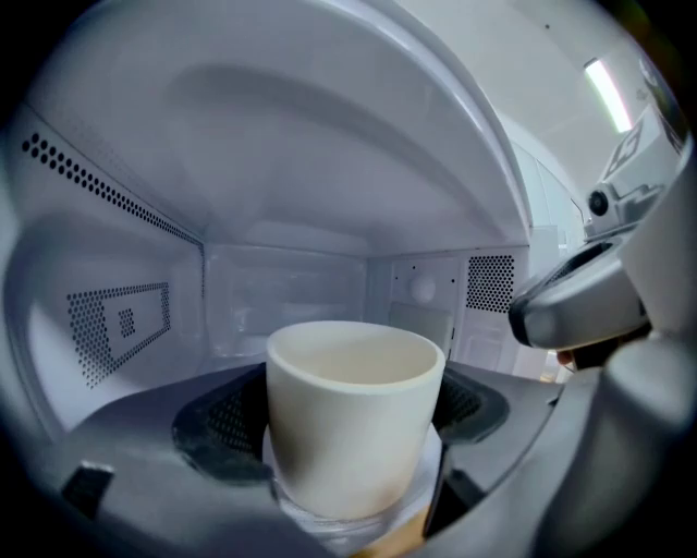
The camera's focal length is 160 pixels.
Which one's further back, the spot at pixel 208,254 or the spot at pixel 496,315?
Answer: spot at pixel 208,254
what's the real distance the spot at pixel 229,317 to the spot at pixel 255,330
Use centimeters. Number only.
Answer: 4.9
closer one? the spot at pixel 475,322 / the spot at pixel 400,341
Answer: spot at pixel 400,341
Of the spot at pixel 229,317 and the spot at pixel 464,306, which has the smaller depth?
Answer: spot at pixel 464,306
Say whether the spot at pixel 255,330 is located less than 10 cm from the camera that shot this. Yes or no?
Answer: no
